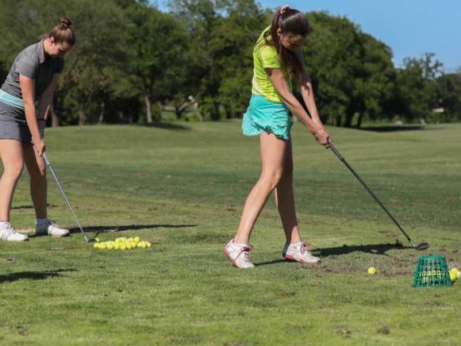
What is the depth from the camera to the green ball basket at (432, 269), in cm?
744.5
